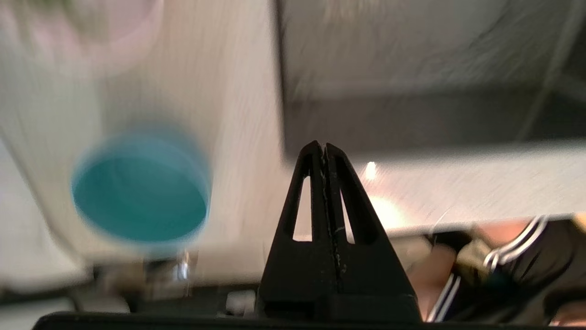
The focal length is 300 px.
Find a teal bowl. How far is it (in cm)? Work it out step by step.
Pixel: (139, 193)
Endpoints: (117, 238), (176, 131)
Size in pixels = sqrt((176 - 117)^2 + (238 - 131)^2) = 122 px
Actual size ≈ 11.6 cm
Distance from the camera = focal length * actual size / size in pixels = 300 * 11.6 / 122 = 28.5 cm
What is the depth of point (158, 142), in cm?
28.5
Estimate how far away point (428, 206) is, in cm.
34.9
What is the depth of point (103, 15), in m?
0.22
